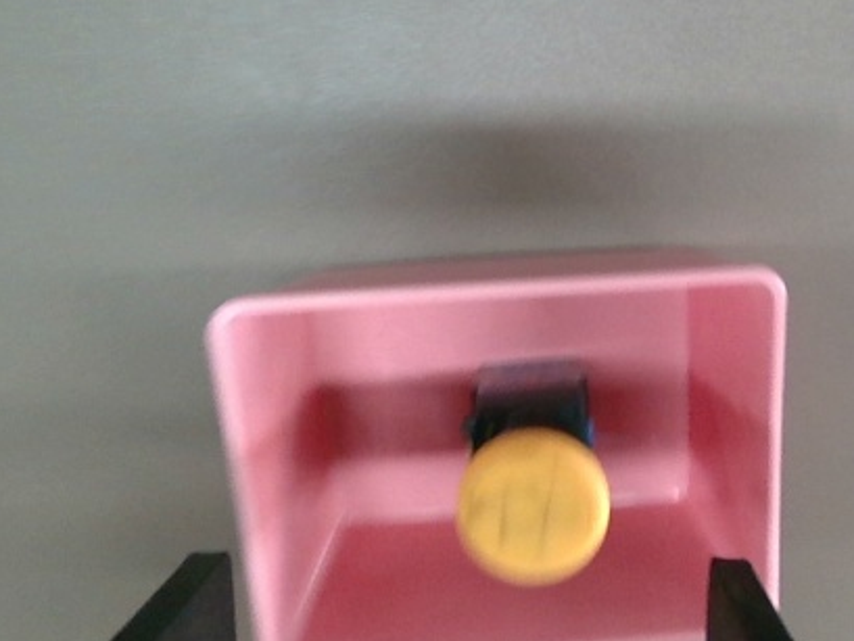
planar fingertip move to the pink box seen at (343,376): Left 5.2 centimetres; up 1.5 centimetres
the yellow button along-axis offset from the jaw tips: 3.9 centimetres
fingertip plane to the pink box: 11.4 centimetres
left or right from the fingertips to the yellow button: Right
